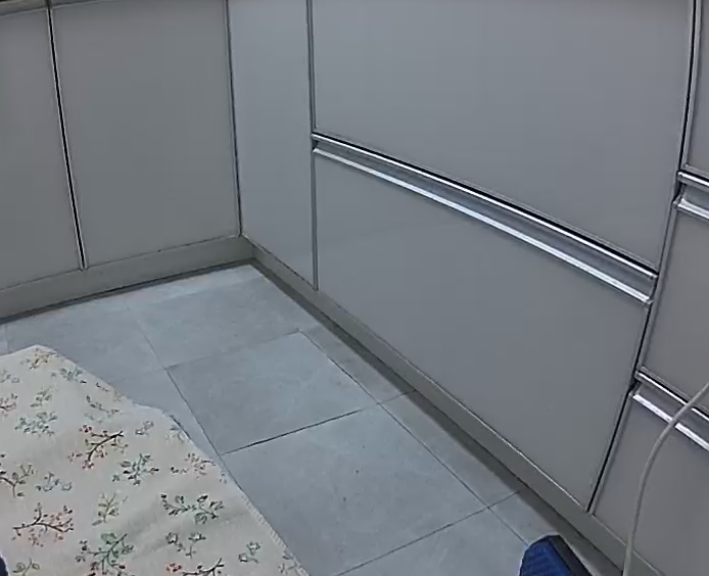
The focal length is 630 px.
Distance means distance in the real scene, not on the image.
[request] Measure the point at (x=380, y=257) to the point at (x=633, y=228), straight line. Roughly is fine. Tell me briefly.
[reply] Straight line: 20 in.
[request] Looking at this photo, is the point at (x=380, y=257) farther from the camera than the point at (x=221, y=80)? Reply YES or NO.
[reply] NO
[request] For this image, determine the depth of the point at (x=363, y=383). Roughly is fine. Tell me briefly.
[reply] Estimated at 45 in.
